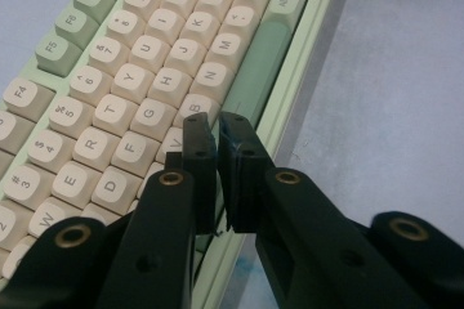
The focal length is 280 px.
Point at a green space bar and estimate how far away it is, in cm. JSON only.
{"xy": [246, 98], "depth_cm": 12.7}
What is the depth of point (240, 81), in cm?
13.1
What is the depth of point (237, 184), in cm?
8.4
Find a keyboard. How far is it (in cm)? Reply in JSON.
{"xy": [138, 63], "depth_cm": 14.2}
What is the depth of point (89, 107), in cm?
13.5
